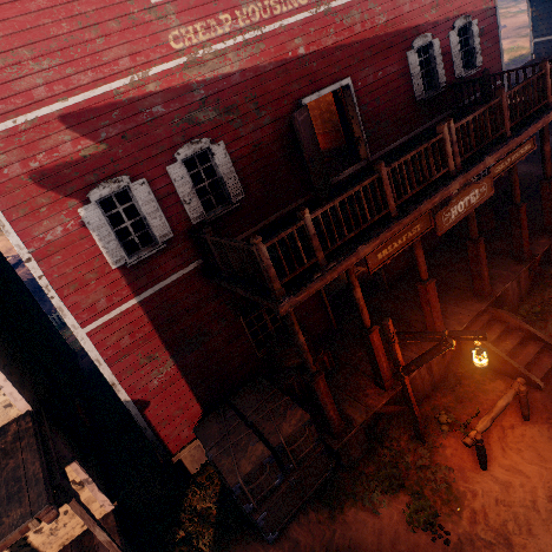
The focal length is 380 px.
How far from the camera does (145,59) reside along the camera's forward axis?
286 inches

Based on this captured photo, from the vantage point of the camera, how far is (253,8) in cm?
830

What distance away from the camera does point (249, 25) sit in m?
8.33

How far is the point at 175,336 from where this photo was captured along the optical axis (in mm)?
8764

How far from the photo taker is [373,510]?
7.73 m

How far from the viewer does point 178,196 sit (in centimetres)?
816

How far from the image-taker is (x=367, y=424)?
9013mm

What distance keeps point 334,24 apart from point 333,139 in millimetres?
4014

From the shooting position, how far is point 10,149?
20.6 feet

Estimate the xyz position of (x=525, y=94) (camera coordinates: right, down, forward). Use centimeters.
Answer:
(576, -424, 921)

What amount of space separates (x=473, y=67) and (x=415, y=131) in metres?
3.46

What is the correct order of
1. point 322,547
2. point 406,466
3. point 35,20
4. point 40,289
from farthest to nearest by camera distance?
point 40,289, point 406,466, point 322,547, point 35,20

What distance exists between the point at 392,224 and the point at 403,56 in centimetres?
677

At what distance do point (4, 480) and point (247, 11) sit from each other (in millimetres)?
10317

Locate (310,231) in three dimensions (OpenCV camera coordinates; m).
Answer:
(0.55, -0.75, 6.39)

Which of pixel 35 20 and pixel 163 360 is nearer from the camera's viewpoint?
pixel 35 20

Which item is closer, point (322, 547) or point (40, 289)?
point (322, 547)

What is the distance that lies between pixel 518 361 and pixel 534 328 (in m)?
1.51

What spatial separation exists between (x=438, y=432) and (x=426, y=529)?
213 cm

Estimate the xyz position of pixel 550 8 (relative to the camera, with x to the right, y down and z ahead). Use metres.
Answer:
(11.89, -11.71, 17.29)

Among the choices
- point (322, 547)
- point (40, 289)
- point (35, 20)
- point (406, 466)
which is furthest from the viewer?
point (40, 289)

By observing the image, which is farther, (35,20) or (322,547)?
(322,547)

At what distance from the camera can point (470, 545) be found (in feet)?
22.4
